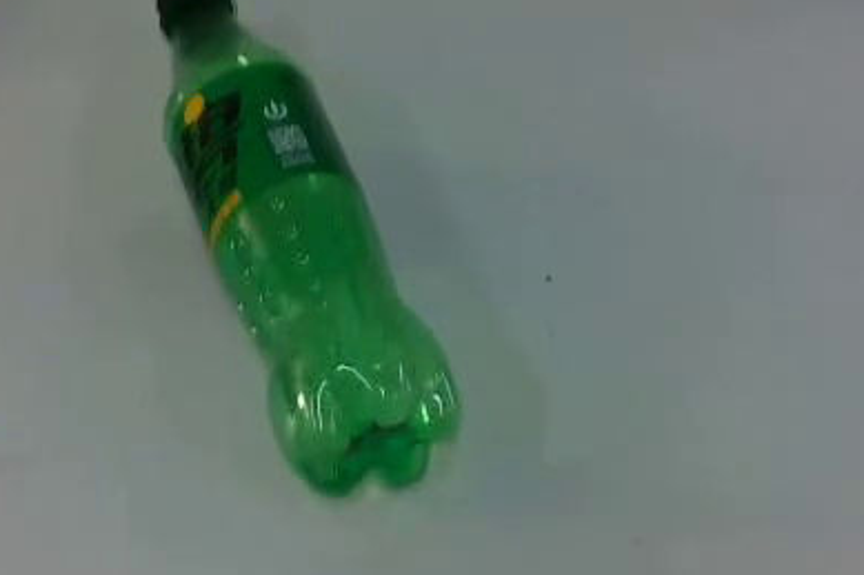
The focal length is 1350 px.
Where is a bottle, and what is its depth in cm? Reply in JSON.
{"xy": [360, 396], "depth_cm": 42.1}
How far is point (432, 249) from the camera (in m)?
0.501
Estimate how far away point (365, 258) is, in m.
0.442
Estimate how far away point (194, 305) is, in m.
0.497
